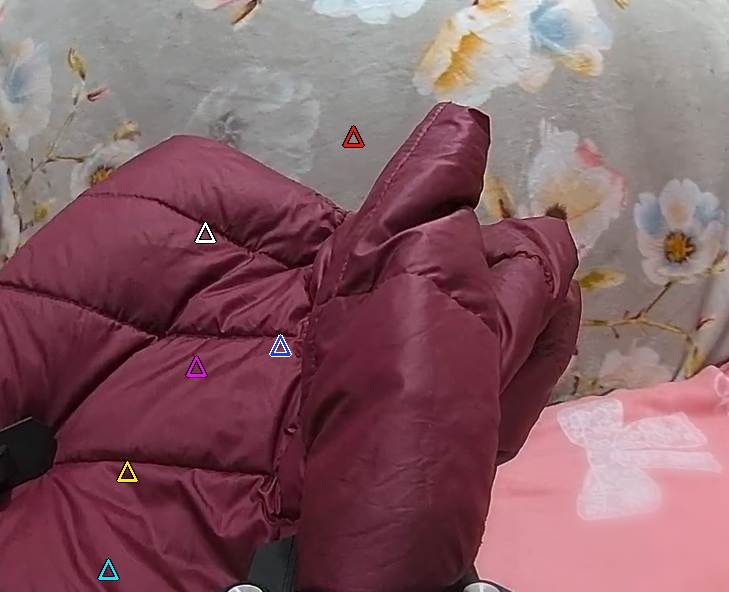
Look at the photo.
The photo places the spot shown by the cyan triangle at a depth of 9.5 centimetres.
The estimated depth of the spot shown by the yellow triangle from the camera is 11.9 centimetres.
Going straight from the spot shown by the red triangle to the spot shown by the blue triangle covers 49.9 centimetres.
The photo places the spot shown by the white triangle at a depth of 18.6 centimetres.
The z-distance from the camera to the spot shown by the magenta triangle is 14.4 centimetres.
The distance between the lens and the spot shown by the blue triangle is 15.0 centimetres.
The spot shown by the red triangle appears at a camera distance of 59.9 centimetres.
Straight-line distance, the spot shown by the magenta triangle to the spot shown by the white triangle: 6.4 centimetres.
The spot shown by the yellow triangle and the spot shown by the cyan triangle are 3.0 centimetres apart.
